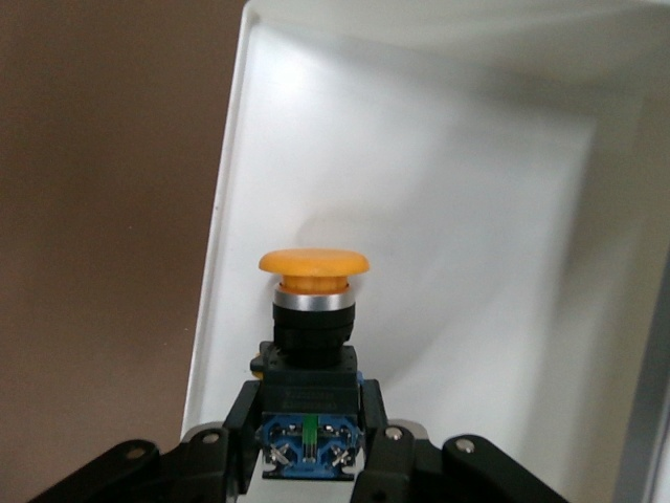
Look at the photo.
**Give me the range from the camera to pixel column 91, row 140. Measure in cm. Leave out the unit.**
36.8

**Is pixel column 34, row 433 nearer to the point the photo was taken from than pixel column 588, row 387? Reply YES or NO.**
NO

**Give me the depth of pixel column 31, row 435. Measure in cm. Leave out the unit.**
40.1

